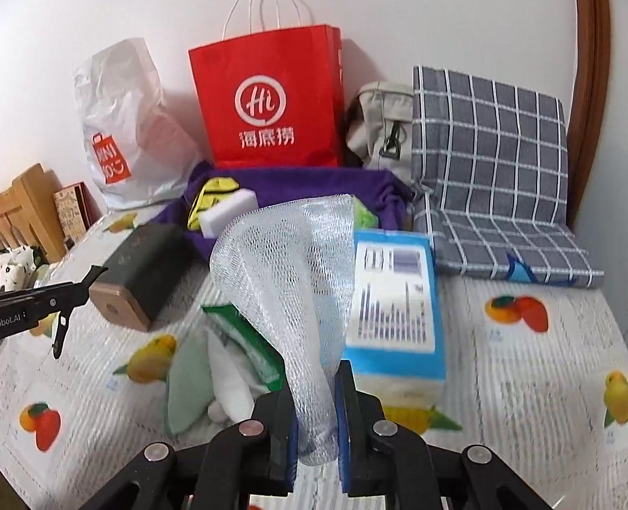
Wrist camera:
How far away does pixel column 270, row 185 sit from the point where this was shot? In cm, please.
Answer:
Approximately 50.2 centimetres.
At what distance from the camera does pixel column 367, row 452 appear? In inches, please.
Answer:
Somewhere near 2.5 inches.
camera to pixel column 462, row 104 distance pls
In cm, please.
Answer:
About 34.9 centimetres from the camera.
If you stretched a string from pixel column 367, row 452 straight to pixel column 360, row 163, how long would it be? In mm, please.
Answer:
Just about 519 millimetres.
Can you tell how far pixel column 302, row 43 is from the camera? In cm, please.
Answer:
Pixel column 302, row 43 sits about 37.4 centimetres away.
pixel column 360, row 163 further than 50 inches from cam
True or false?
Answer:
false
